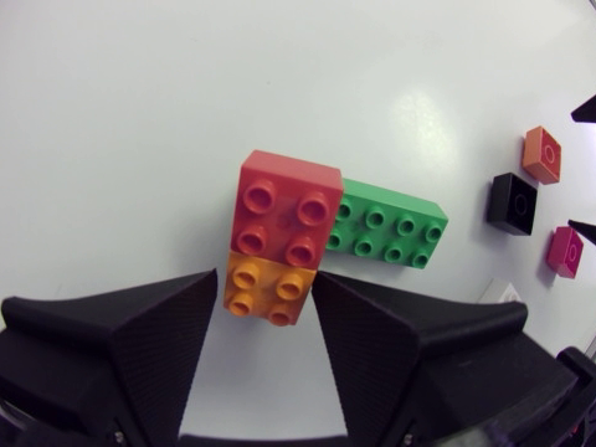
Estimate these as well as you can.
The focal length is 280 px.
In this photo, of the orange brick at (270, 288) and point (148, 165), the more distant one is point (148, 165).
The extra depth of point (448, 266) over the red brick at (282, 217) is 1.9 inches.
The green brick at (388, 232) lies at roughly 5.1 inches from the camera.
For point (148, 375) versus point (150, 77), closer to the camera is point (148, 375).
